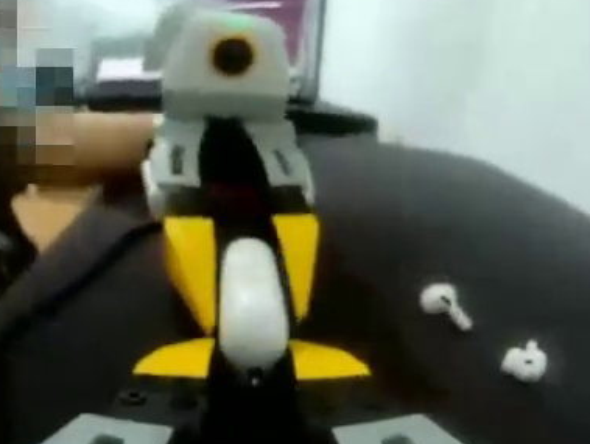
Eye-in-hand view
> Estimate, in the real 3D scene, the distance from the spot at [133, 359] to the white charging case located at [252, 310]. Measure in meters.
0.058
> How far does the white charging case located at [252, 310] lie from the point of view of this shot, in meters?
0.098
> What's the distance to the spot at [277, 14] from the camera position, in meters?
0.632
> The spot at [416, 53] and the spot at [133, 359]: which of them is farther from the lens?
spot at [416, 53]
